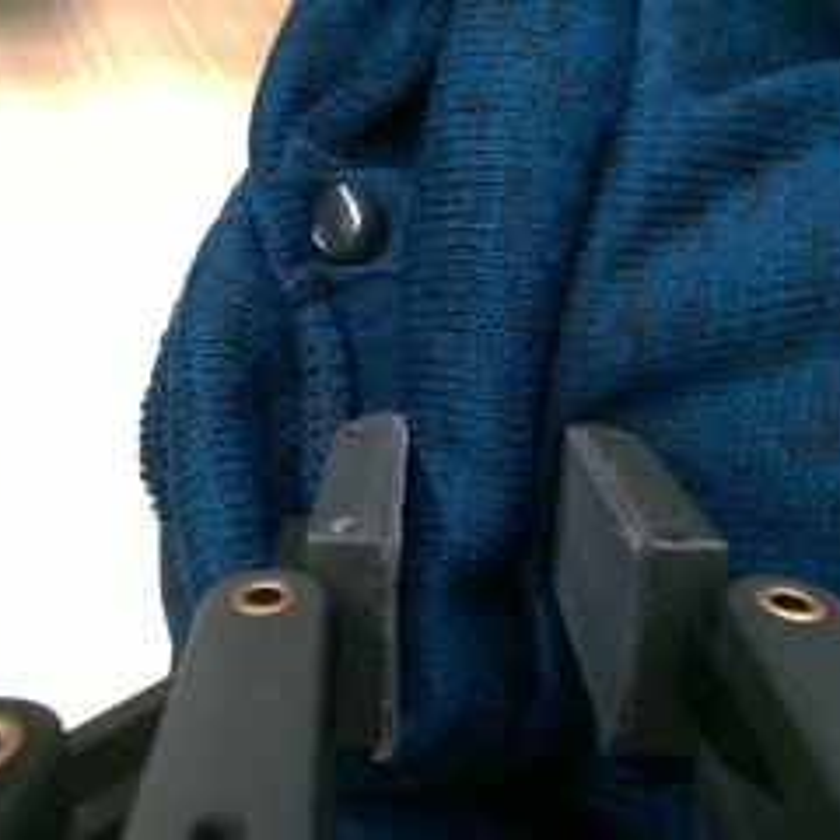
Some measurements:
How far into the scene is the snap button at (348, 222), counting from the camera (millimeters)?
110
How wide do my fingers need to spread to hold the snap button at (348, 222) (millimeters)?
11
